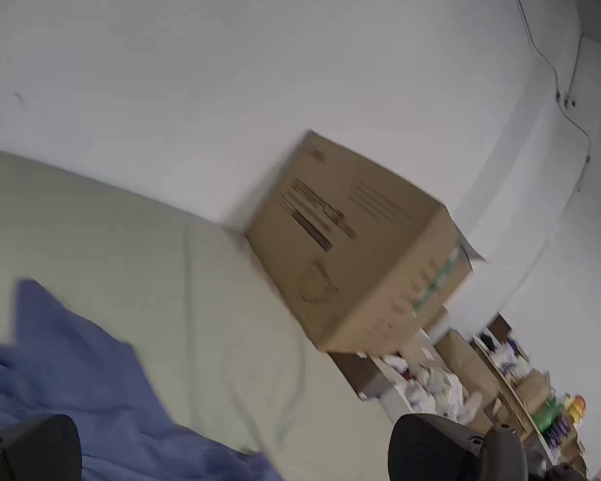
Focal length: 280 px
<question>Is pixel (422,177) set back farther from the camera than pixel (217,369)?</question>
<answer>Yes.</answer>
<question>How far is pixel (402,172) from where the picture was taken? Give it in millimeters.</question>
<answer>I'd estimate 1465 millimeters.</answer>
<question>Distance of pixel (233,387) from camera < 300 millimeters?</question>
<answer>No.</answer>
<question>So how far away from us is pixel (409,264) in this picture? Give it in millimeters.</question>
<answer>It's about 682 millimeters away.</answer>
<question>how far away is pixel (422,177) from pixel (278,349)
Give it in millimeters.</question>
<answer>Roughly 1396 millimeters.</answer>
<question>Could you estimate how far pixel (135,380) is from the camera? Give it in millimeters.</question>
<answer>Roughly 284 millimeters from the viewpoint.</answer>
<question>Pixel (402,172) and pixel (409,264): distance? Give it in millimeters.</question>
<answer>Straight line: 937 millimeters.</answer>
